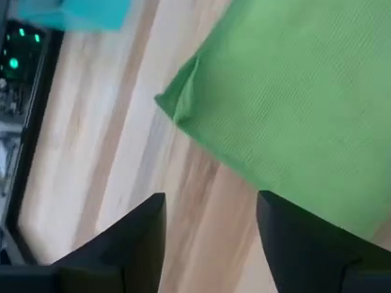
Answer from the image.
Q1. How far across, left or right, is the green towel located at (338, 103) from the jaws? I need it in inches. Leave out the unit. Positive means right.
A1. 2.8

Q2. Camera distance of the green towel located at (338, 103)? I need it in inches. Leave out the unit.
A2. 6.2

